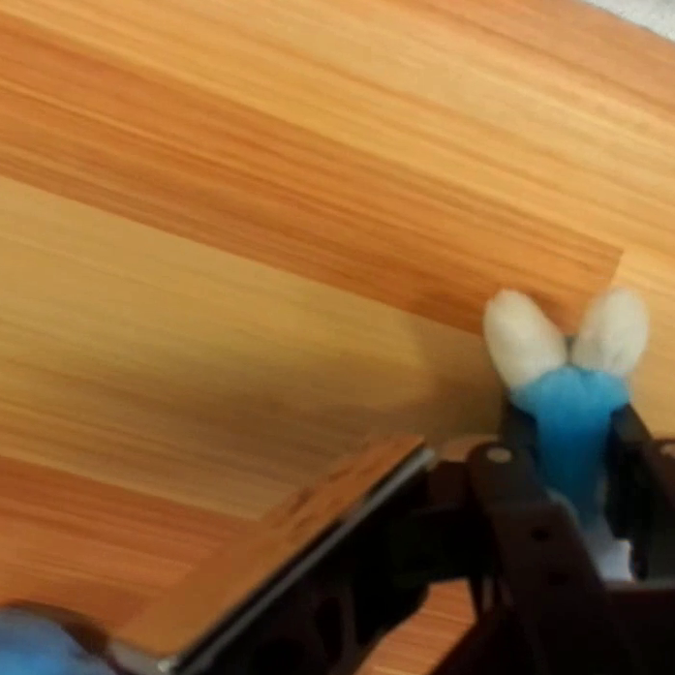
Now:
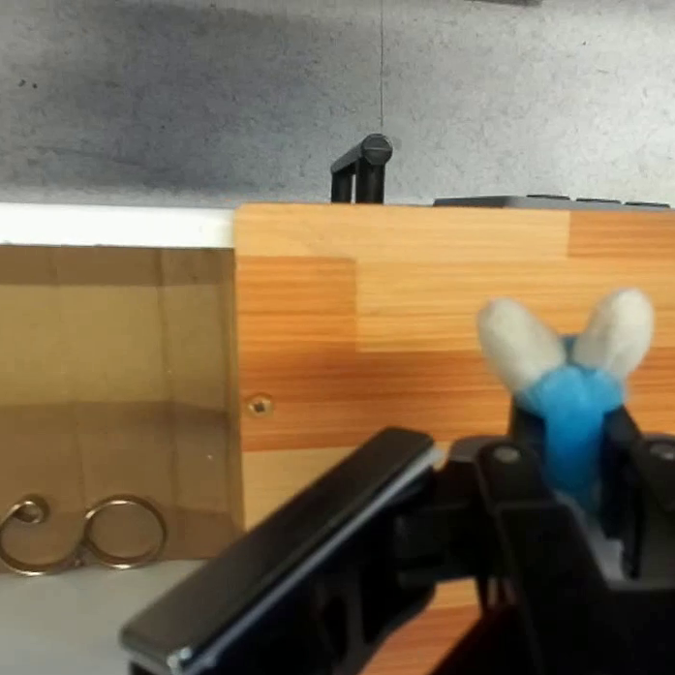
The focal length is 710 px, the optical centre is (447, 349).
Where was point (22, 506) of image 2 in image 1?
out of view
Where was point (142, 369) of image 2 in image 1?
out of view
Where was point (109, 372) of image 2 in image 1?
out of view
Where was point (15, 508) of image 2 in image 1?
out of view
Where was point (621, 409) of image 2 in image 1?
on the gripper
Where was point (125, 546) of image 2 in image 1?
out of view
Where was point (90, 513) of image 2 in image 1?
out of view
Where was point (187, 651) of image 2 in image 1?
on the gripper
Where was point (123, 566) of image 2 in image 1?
out of view
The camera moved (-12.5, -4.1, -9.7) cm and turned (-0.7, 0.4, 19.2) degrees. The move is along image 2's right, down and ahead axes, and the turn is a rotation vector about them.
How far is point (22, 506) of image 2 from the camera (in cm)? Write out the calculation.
Same point in image 1: out of view, so can't triangulate
Depth ~ 31.1 cm
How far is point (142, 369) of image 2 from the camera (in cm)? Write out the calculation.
Same point in image 1: out of view, so can't triangulate
Depth ~ 30.1 cm
